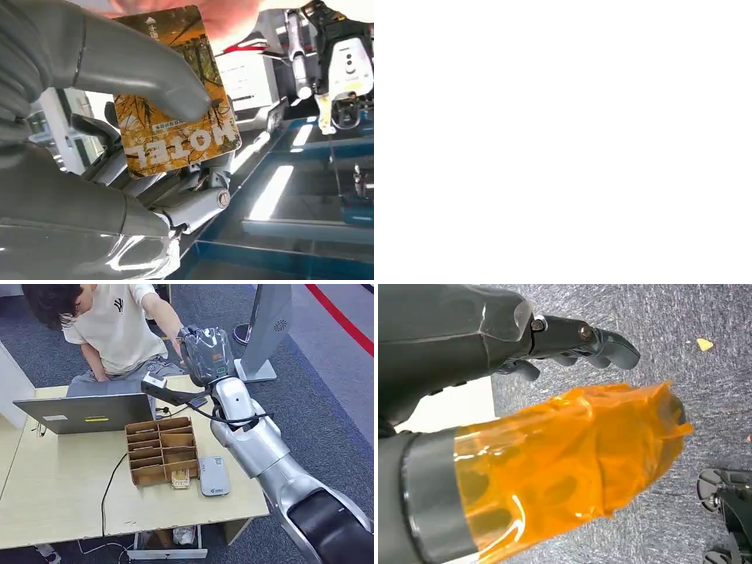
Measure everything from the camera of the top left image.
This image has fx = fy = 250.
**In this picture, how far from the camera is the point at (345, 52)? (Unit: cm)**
Maybe 154.9 cm.

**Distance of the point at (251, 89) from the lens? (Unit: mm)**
Its depth is about 7569 mm.

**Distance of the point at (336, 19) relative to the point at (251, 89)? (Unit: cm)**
approx 611.3 cm

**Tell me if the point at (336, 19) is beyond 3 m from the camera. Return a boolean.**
false

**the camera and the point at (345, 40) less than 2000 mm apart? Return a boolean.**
true

